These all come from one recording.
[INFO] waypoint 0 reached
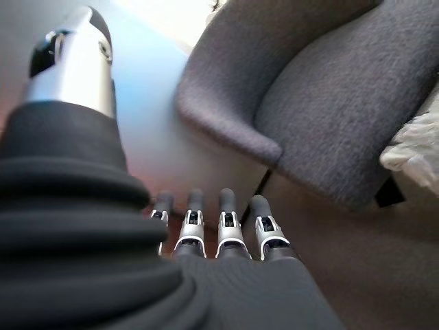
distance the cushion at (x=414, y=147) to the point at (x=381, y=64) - 17.7 cm
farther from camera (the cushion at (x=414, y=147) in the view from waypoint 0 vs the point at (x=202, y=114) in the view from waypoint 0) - The point at (x=202, y=114) in the view from waypoint 0
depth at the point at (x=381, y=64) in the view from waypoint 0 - 42.9 cm
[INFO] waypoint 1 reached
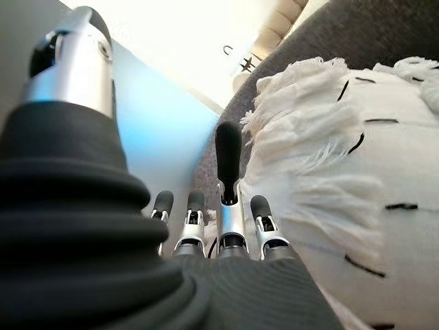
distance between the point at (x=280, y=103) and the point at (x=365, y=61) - 34.2 cm
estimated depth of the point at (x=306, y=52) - 50.1 cm
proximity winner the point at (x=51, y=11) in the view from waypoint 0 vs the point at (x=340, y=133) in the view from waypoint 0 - The point at (x=340, y=133) in the view from waypoint 0
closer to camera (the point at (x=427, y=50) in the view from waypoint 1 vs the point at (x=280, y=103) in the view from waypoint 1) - The point at (x=280, y=103) in the view from waypoint 1
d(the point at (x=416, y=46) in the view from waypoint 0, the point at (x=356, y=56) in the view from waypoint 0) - 11.5 cm
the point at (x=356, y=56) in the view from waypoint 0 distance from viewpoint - 49.6 cm
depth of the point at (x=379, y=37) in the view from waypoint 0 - 46.1 cm
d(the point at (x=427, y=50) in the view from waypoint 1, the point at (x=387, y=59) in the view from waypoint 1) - 5.9 cm
